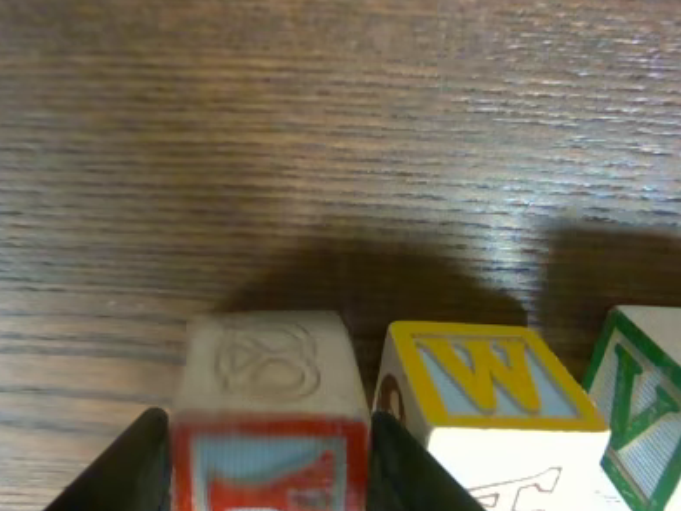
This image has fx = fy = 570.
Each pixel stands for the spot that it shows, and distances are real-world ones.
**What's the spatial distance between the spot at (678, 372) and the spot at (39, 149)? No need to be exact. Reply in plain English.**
Close to 11cm.

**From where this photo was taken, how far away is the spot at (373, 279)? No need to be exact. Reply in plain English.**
That's 11cm.

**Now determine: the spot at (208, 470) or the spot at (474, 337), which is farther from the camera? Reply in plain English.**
It's the spot at (474, 337).

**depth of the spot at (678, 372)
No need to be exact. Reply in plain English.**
The camera is 10cm from the spot at (678, 372).

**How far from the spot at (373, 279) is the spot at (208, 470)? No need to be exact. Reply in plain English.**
Just about 5cm.

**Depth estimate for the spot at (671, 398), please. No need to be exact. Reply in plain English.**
That's 10cm.

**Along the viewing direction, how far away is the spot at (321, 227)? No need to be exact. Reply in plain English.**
I'd estimate 10cm.

